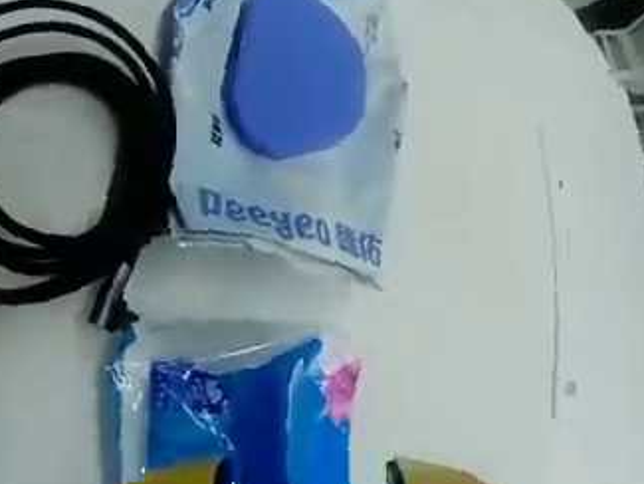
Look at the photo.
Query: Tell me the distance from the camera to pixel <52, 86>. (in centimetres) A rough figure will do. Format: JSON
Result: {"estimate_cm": 14}
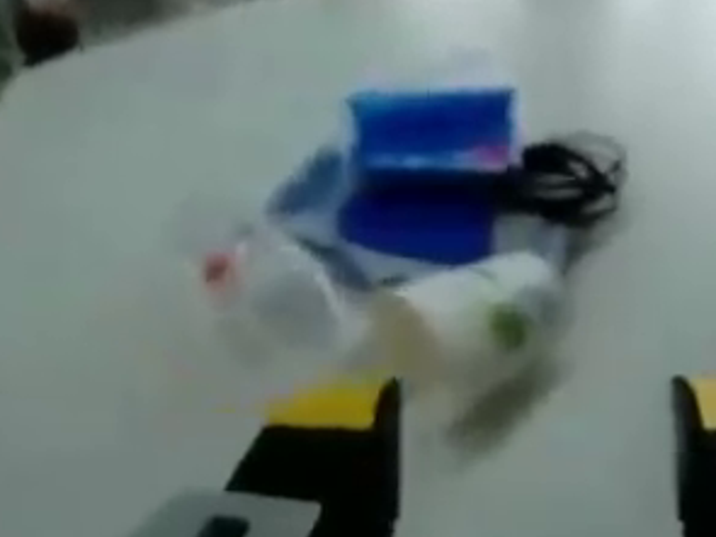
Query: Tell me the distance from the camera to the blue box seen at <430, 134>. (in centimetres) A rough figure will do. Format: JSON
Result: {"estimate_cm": 37}
